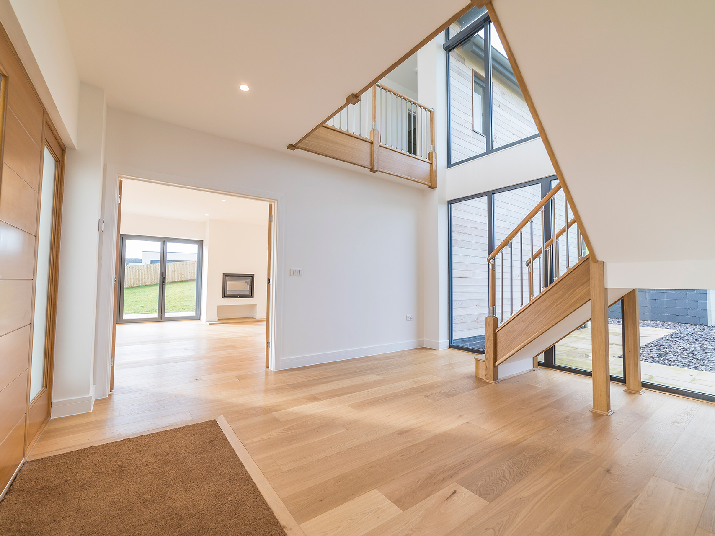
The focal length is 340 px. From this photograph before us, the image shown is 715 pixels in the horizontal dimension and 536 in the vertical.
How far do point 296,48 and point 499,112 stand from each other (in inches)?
136

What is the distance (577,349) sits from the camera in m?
3.89

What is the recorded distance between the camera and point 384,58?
2376 millimetres

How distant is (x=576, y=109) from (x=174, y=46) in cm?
252

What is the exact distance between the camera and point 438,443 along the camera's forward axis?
7.06 ft

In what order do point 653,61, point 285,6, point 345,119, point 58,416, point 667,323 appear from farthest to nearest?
point 345,119 → point 667,323 → point 58,416 → point 285,6 → point 653,61

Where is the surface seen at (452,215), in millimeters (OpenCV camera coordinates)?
(1425, -799, 5196)

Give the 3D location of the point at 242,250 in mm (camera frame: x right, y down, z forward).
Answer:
(-2994, -460, 8782)

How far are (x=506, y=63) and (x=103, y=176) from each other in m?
5.18

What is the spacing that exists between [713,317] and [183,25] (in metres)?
4.56

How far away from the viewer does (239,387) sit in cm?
320

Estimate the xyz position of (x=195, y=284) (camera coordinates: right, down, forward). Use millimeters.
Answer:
(-4218, 420, 8799)

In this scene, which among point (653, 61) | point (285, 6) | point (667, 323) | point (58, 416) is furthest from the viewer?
point (667, 323)

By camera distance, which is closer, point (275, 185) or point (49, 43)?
point (49, 43)

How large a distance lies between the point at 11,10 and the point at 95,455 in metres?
2.18

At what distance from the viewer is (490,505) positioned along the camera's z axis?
1.55m

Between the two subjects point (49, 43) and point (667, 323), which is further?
point (667, 323)

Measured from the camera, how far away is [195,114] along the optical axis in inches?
123

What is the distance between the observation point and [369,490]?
166cm

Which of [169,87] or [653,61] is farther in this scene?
[169,87]

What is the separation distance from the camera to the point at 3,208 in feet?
4.74

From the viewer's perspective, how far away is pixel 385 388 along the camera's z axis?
3230 millimetres

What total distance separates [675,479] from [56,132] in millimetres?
4176
